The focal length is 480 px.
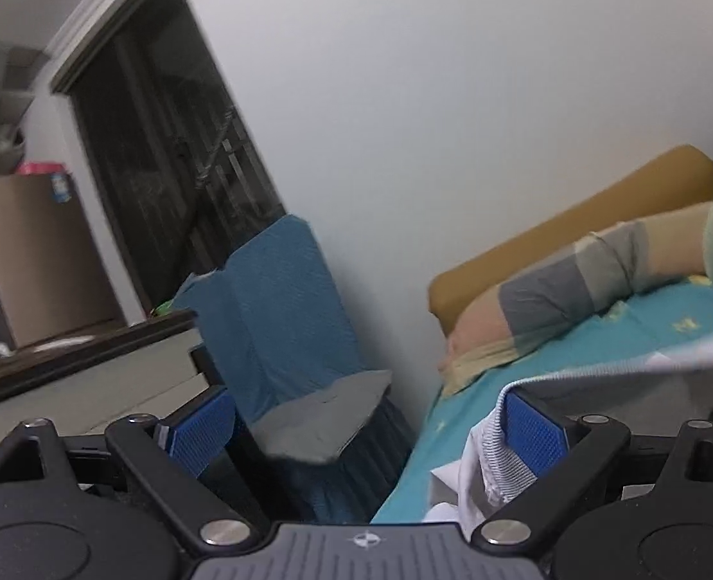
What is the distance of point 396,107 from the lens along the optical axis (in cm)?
132.6

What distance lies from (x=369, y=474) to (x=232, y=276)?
73.7 cm

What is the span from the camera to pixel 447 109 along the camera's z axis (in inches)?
49.94

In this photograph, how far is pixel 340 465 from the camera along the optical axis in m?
0.987

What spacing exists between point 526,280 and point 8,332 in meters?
1.725

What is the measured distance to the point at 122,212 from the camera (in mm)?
1970

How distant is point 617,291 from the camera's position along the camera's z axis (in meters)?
0.765

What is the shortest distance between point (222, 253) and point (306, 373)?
71.5 centimetres

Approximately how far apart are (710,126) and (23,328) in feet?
7.637

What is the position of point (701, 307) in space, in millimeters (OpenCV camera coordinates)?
(483, 28, 547)

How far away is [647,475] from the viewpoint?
8.3 cm

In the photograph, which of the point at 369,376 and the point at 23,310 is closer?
the point at 369,376

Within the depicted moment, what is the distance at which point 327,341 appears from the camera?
127.3 cm

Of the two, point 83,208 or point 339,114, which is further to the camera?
point 83,208

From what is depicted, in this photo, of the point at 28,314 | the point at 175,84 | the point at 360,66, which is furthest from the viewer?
the point at 175,84

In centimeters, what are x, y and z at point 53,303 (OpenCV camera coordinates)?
(-120.2, 6.1, 163.4)

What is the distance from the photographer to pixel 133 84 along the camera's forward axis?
1.814 m

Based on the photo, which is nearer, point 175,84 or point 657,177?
point 657,177

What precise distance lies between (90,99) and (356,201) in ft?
5.116

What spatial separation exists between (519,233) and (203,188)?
1.175m

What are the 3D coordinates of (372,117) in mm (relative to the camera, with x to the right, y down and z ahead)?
(47, -508, 1355)

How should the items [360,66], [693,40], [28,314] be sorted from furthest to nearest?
[28,314]
[360,66]
[693,40]

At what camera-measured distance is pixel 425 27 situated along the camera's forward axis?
1.251 metres
